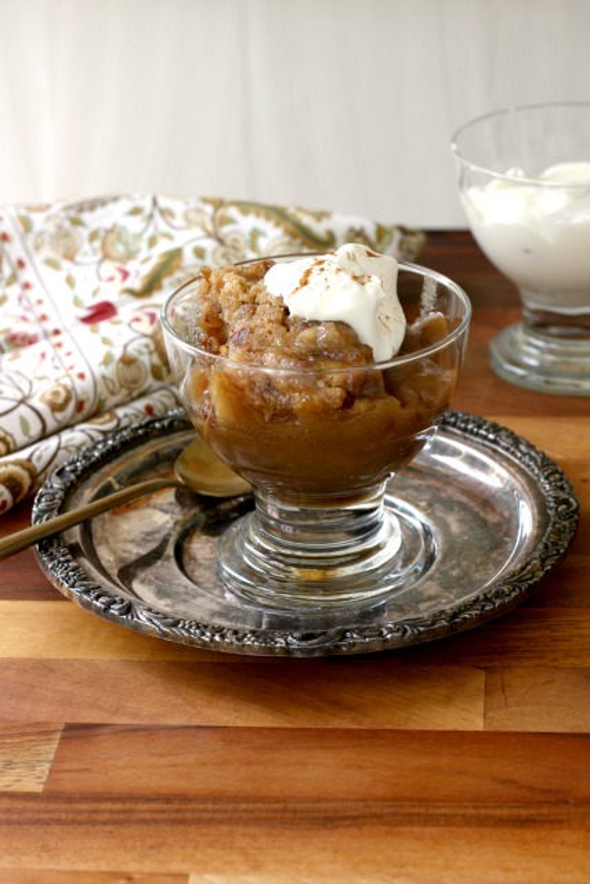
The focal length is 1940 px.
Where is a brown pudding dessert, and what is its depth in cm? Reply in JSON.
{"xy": [308, 388], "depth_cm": 58.3}
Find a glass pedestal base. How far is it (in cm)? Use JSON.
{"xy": [328, 562], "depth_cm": 62.5}
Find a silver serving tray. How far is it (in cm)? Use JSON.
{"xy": [183, 533], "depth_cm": 65.8}
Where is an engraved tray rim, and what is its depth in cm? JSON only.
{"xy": [310, 640], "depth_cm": 56.5}
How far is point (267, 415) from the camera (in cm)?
58.9
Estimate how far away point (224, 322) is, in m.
0.618
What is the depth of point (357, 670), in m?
0.585
